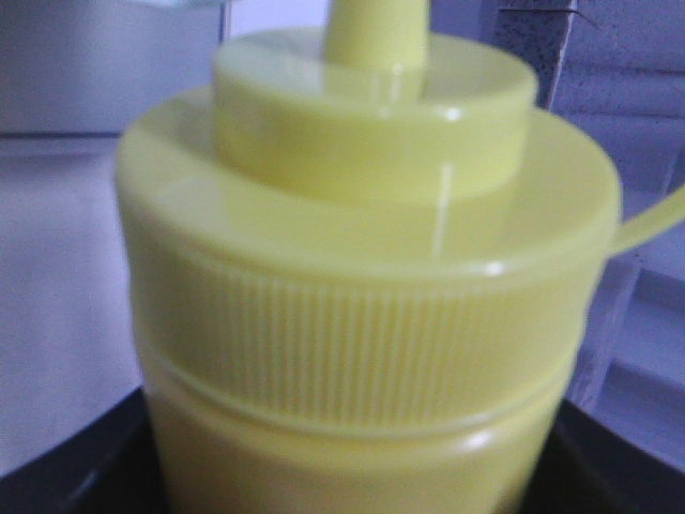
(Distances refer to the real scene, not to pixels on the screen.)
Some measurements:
Distance from the spot at pixel (533, 384) to the spot at pixel (425, 211)? A rough figure will do.

Around 3 centimeters.

If I drew a straight line from the spot at pixel (560, 24) to the spot at pixel (481, 413), how long would it be? A rough figure will do.

Around 25 centimeters.

Is the spot at pixel (56, 243) set back farther from the camera than the spot at pixel (533, 384)? Write 1 for yes and 0 for no.

1

